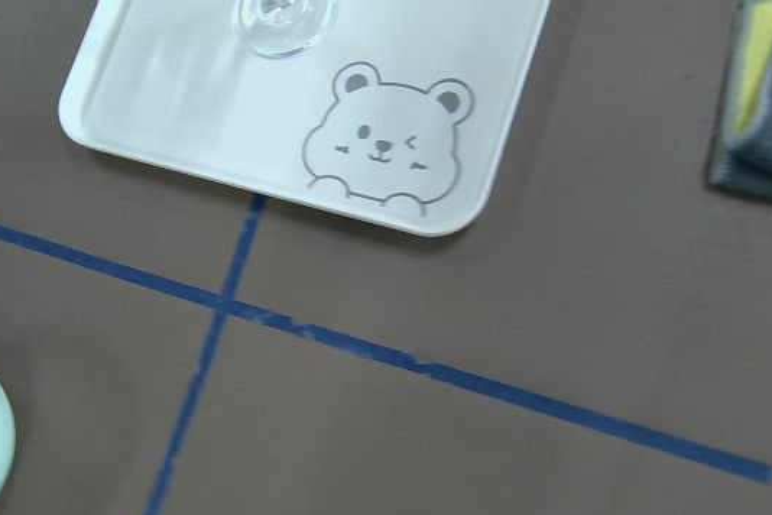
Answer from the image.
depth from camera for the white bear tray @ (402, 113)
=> The white bear tray @ (402, 113) has a depth from the camera of 0.424 m.
